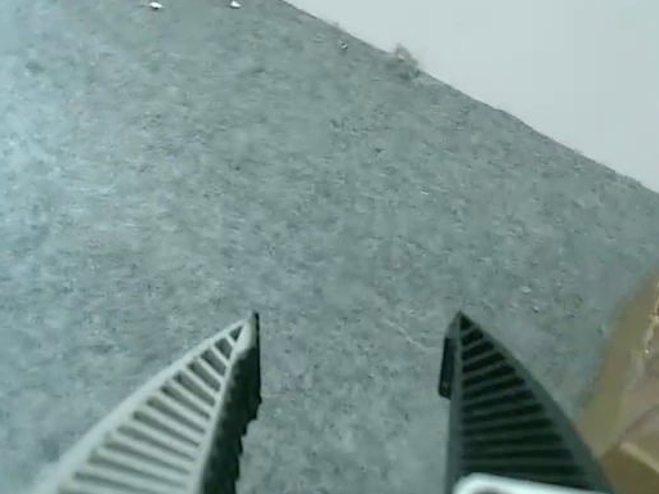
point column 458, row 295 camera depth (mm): 312
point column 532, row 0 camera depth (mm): 412
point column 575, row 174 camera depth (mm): 408
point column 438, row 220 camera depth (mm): 347
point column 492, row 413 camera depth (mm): 95
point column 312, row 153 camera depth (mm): 364
